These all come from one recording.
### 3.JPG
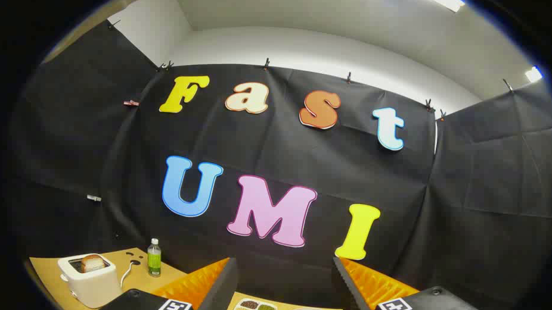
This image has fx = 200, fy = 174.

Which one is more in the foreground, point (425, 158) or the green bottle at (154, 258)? green bottle at (154, 258)
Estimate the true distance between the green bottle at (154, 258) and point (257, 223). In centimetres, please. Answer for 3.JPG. 50.5
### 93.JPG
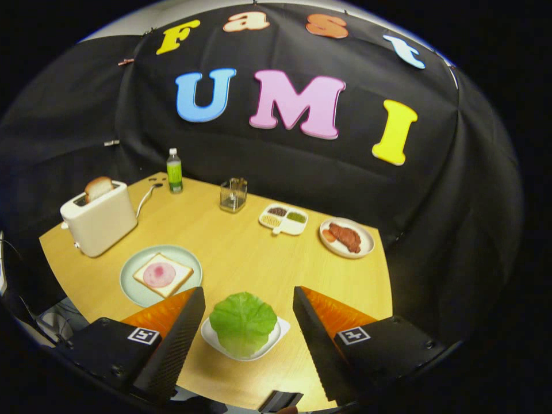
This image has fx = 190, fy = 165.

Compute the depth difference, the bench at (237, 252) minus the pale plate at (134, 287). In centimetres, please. 19.7
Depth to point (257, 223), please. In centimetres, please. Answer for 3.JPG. 78.6
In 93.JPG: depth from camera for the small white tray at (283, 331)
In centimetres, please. 28.3
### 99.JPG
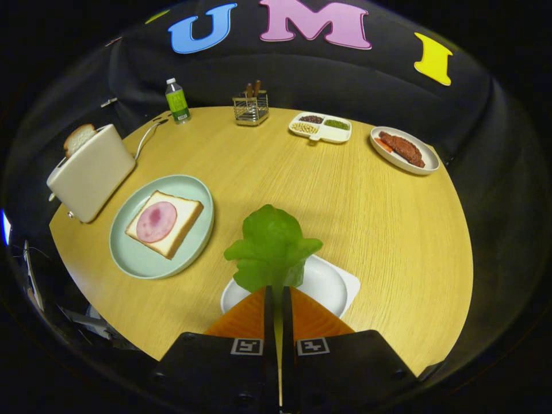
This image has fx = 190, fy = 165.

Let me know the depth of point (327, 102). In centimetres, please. 53.4
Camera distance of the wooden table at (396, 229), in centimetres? 26.1
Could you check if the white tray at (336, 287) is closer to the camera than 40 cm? yes
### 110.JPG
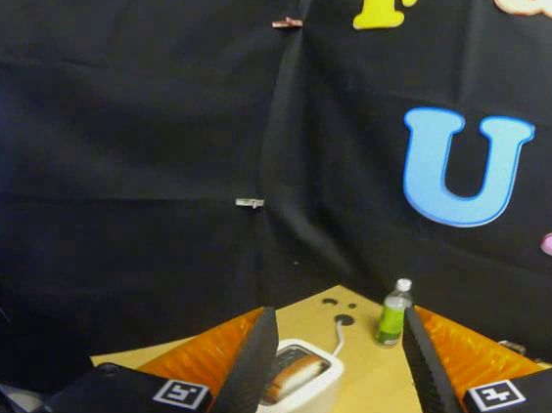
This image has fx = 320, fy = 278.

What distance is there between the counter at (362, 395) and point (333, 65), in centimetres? 106.6
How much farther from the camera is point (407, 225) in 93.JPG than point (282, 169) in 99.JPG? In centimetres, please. 41.2
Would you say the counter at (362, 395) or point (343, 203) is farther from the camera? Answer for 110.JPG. point (343, 203)
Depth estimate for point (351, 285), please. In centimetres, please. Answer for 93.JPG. 42.4
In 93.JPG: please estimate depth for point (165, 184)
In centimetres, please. 80.3
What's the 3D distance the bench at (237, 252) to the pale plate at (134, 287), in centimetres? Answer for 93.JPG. 28.9
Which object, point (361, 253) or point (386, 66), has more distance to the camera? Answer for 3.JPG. point (386, 66)
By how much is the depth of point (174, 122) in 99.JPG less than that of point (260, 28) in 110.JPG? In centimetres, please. 40.0
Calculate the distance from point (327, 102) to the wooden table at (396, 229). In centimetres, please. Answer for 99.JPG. 53.0
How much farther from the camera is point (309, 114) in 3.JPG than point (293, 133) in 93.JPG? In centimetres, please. 25.0
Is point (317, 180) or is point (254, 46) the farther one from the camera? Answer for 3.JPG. point (254, 46)
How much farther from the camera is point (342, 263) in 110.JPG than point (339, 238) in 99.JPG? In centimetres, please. 74.1
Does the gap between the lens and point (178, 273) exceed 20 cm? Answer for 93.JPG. yes
